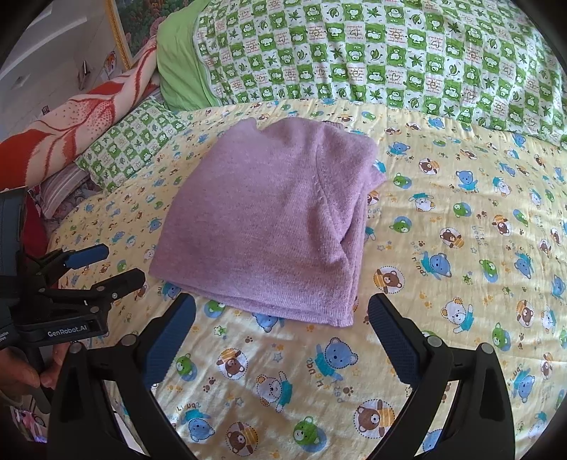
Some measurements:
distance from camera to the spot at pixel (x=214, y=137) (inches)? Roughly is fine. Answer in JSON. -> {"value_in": 18}
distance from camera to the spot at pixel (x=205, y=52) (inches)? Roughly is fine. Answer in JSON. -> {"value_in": 16}
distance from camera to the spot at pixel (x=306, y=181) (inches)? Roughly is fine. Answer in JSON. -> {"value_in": 9}
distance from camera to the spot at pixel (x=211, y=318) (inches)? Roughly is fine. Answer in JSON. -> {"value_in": 8}
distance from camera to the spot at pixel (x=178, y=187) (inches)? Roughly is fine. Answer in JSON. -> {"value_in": 16}
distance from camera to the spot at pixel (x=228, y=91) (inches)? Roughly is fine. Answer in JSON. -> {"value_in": 20}
